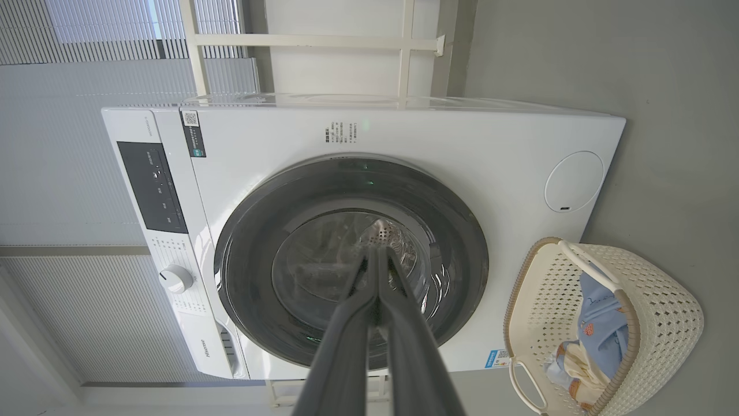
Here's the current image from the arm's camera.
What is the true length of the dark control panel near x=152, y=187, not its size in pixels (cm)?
14.3

